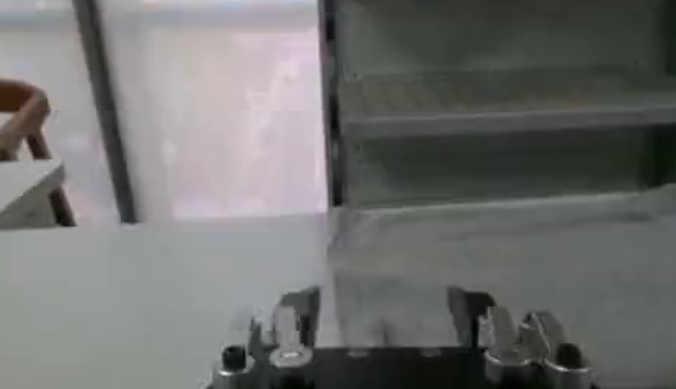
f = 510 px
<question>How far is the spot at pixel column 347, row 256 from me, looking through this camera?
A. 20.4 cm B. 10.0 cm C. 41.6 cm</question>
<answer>C. 41.6 cm</answer>
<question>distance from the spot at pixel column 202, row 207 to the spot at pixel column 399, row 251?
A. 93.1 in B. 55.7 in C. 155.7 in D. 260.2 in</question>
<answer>B. 55.7 in</answer>
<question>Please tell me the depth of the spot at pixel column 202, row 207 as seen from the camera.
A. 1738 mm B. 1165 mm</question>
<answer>A. 1738 mm</answer>
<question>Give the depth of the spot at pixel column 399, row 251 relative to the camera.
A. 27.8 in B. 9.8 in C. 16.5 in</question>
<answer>C. 16.5 in</answer>
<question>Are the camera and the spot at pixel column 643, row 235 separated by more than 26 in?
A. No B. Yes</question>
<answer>A. No</answer>
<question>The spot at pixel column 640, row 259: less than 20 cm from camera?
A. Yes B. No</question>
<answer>B. No</answer>
